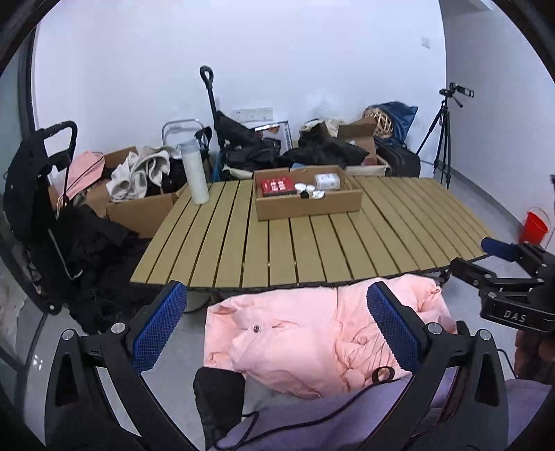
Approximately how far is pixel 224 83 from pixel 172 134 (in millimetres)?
464

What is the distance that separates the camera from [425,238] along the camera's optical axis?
0.493m

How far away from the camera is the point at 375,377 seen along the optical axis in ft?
0.718

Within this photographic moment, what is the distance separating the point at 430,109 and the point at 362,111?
594mm

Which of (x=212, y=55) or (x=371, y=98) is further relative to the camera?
(x=371, y=98)

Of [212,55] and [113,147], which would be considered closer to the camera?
[212,55]

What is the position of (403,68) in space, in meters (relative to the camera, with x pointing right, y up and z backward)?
(0.844, 1.006, -0.952)

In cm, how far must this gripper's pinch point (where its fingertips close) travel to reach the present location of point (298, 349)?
20.0

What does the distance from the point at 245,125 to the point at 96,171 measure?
1006 mm

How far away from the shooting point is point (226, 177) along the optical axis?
922 millimetres

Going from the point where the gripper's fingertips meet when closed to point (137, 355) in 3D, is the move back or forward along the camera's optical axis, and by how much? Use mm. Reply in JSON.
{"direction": "back", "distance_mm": 76}

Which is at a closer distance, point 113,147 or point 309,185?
point 309,185

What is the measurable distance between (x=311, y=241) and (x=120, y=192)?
0.822m

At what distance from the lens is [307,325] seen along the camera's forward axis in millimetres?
309

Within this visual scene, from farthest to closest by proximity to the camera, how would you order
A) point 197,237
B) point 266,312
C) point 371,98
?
point 371,98, point 197,237, point 266,312

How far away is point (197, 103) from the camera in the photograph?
1.091 metres

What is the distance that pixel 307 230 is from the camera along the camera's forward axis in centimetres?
55.3

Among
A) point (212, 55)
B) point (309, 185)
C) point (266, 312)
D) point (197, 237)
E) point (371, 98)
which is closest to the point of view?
point (266, 312)

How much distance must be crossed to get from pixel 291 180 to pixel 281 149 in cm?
55.0

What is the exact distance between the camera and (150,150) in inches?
32.80

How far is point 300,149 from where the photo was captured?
3.501ft

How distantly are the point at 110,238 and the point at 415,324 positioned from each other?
2.945 feet

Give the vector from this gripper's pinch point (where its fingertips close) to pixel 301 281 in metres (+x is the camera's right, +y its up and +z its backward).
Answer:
(0.052, -0.087, -0.282)

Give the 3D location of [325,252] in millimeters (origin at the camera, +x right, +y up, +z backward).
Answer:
(115, -73, -485)

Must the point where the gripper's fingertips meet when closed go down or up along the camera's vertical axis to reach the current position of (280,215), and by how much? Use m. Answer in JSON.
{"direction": "up", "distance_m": 0.051}

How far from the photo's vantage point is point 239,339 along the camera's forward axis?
0.305 m

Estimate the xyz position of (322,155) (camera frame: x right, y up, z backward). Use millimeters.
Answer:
(193, 271, -845)
